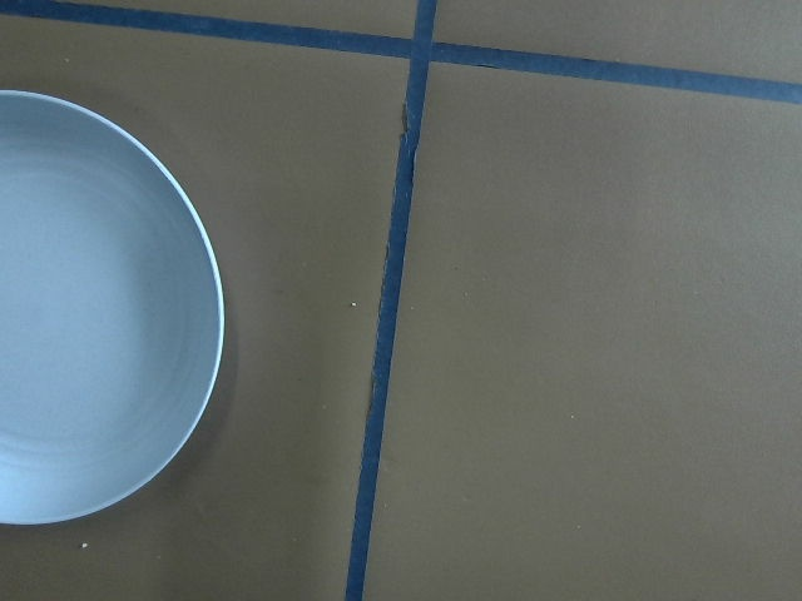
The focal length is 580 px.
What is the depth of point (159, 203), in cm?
30.7
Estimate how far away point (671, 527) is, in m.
0.331
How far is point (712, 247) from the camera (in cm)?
31.5
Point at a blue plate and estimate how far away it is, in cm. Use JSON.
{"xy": [88, 313], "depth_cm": 32.2}
